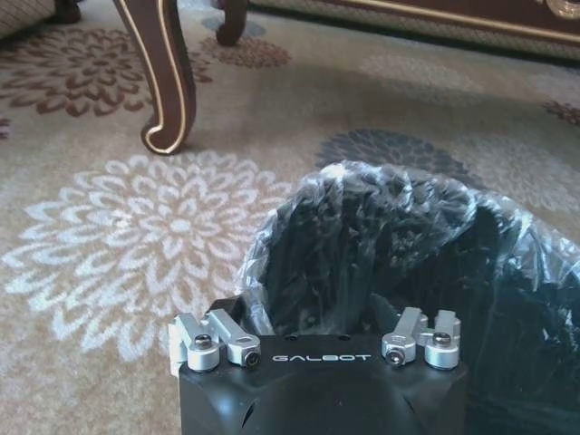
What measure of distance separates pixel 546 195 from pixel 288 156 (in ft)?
1.92

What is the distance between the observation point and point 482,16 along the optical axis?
0.53 meters

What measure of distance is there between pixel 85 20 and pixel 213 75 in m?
0.56

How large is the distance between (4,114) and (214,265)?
1.924 ft

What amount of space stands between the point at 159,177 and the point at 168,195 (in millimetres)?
55

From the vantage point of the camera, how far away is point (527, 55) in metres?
1.66

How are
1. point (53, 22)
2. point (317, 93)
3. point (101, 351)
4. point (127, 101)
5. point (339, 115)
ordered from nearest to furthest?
point (101, 351), point (127, 101), point (339, 115), point (317, 93), point (53, 22)

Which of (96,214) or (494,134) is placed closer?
(96,214)

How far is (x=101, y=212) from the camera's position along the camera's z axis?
0.56 meters

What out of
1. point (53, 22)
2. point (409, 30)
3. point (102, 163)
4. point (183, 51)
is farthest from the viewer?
point (409, 30)

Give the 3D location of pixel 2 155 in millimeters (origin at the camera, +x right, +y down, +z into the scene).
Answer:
(-512, -119, 627)

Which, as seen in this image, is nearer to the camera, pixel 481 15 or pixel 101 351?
pixel 101 351

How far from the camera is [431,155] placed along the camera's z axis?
2.819 feet

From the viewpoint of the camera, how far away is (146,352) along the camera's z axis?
41.2 cm

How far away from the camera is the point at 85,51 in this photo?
100.9cm

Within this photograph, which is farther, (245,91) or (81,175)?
(245,91)

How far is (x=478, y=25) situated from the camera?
1.772 ft

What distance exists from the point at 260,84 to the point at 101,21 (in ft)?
2.15

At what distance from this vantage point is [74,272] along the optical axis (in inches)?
18.73

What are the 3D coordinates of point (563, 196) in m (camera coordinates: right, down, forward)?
(0.617, -0.061, 0.808)

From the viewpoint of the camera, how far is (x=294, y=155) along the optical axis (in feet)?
2.52

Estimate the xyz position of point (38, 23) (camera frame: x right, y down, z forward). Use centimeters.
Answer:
(-71.7, -56.5, 100.4)

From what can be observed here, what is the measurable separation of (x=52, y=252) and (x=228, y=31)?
0.98 m
